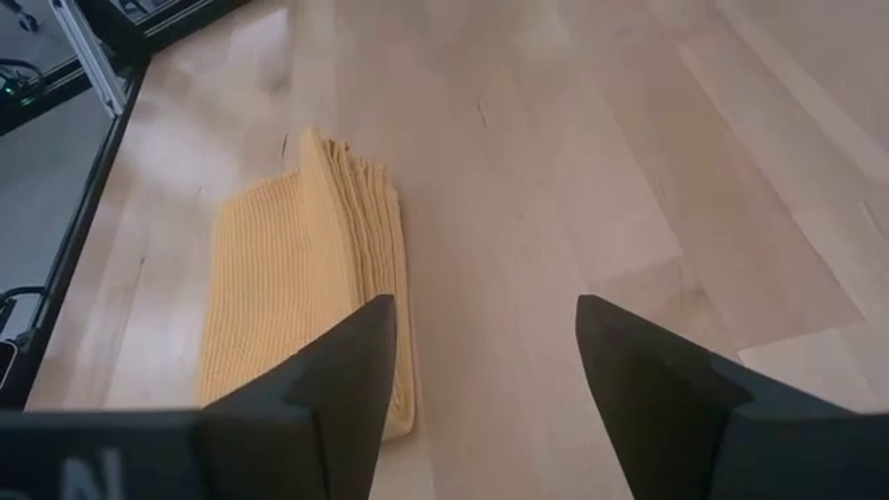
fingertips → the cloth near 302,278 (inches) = 7.4
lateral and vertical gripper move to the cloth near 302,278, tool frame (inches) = 3.9 left, 2.1 down
